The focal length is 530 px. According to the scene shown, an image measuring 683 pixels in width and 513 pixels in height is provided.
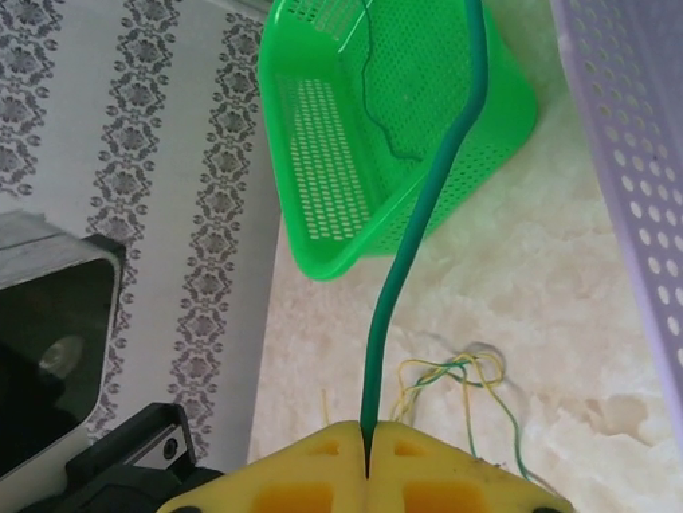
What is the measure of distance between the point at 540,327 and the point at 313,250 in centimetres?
20.9

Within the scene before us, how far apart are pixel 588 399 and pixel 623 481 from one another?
0.165 feet

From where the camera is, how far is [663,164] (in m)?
0.283

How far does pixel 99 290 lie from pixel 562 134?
0.348 meters

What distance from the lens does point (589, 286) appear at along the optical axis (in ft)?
1.115

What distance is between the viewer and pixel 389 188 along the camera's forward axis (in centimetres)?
53.7

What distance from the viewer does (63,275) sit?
101mm

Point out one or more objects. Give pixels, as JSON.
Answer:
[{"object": "dark wire", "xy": [371, 49]}]

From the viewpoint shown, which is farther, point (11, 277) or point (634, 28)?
point (634, 28)

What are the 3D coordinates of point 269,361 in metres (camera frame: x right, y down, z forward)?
(-0.097, 0.143, 0.723)

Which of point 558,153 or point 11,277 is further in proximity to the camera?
point 558,153

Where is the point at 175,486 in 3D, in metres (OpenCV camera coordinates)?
(-0.039, 0.054, 0.127)

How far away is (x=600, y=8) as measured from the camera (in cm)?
31.4

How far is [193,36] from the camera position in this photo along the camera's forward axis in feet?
2.442

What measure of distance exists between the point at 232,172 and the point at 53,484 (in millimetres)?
679

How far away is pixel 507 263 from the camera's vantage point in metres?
0.400

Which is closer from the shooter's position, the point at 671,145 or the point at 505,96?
the point at 671,145

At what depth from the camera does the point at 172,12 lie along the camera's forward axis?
2.386 feet
